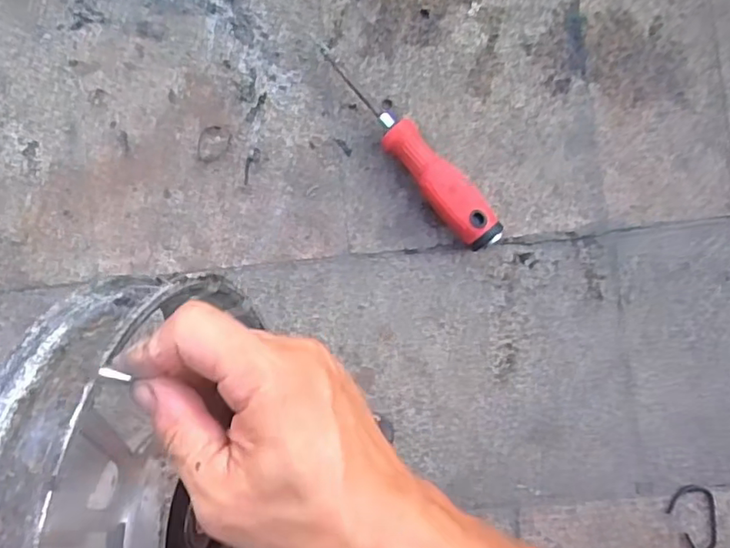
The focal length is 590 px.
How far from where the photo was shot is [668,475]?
46.2 cm

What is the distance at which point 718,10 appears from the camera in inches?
18.57

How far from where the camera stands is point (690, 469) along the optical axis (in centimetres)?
46.1

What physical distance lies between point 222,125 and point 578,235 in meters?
0.29

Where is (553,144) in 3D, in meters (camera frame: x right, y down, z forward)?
(0.145, -0.100, 0.467)

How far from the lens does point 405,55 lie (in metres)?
0.47

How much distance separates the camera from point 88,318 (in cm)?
26.8

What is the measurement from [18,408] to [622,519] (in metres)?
0.42

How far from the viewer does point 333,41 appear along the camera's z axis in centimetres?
46.2

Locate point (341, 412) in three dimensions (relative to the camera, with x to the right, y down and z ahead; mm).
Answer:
(-9, 51, 215)

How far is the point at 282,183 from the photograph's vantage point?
0.46 metres

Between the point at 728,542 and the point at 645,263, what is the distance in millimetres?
211

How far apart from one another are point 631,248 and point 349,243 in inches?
8.48

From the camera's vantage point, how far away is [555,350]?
46.1cm

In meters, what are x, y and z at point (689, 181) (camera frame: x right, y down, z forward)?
(0.245, -0.070, 0.466)

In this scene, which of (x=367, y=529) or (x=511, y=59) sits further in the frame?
(x=511, y=59)

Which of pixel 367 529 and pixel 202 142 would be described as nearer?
pixel 367 529

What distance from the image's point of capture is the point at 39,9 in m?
0.45

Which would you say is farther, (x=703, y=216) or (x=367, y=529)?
(x=703, y=216)

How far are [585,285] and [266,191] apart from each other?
257 millimetres

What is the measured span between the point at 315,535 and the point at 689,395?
1.210 ft
